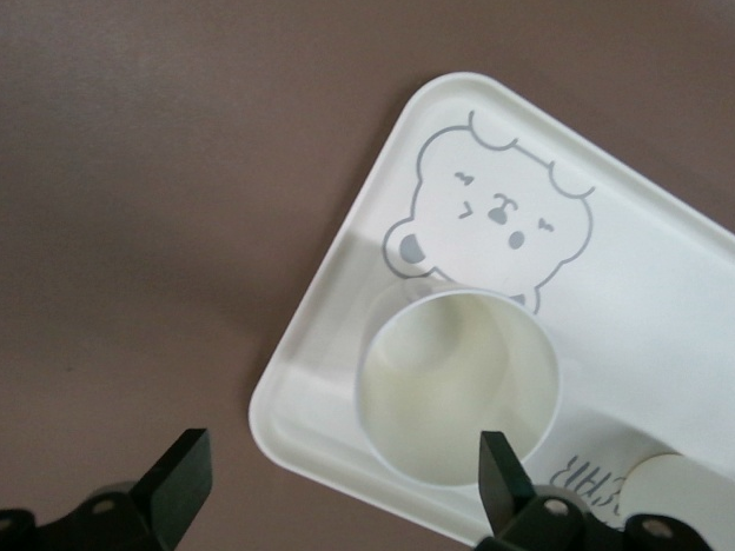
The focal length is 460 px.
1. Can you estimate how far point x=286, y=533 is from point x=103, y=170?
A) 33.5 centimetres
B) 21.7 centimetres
B)
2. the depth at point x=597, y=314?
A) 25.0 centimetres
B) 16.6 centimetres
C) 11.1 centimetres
A)
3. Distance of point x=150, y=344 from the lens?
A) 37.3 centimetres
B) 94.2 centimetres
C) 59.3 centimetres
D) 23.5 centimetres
D)
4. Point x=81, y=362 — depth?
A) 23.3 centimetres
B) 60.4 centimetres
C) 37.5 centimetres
A)
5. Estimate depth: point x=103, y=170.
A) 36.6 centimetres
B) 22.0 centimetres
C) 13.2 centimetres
B)
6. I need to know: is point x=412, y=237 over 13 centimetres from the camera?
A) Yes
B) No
A)
